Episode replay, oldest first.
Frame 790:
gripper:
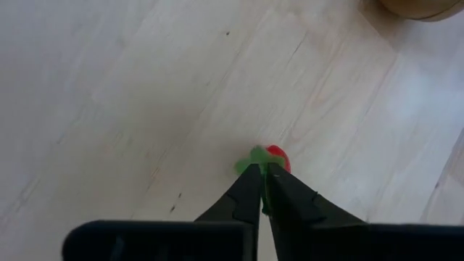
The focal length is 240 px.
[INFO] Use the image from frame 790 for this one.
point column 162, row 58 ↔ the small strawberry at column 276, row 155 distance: 8 cm.
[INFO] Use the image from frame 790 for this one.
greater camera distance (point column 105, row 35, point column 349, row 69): Point column 349, row 69.
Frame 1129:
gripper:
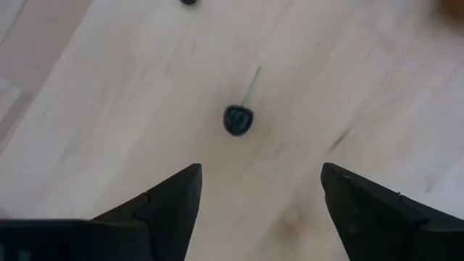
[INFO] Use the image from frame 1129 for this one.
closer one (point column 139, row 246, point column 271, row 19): Point column 139, row 246.
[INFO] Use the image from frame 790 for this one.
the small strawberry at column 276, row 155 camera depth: 14 cm.
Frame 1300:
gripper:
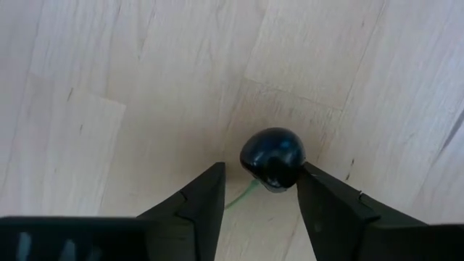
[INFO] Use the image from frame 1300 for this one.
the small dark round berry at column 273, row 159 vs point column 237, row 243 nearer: The small dark round berry at column 273, row 159.
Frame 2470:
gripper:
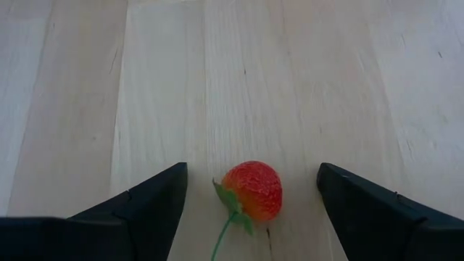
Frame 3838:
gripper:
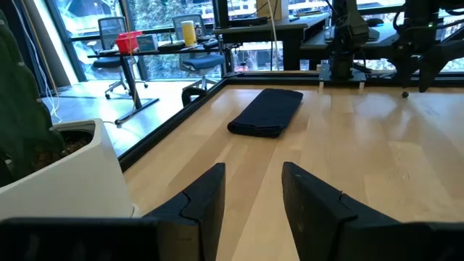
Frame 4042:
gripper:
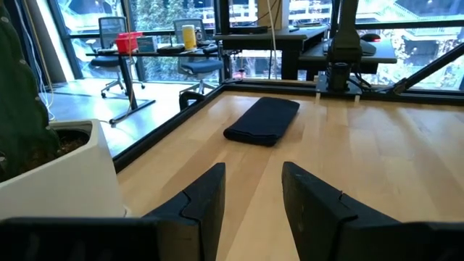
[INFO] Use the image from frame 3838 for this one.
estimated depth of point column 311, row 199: 7 cm.
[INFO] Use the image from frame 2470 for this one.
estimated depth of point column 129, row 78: 12 cm.
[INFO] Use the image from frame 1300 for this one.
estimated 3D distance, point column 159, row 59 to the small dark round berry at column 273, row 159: 6 cm.
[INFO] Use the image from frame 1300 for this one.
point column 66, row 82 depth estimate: 10 cm.
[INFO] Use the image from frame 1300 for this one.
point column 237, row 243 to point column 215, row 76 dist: 8 cm.
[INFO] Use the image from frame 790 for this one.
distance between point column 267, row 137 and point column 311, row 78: 5 cm.
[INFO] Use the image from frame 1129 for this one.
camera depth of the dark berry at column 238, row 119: 20 cm.
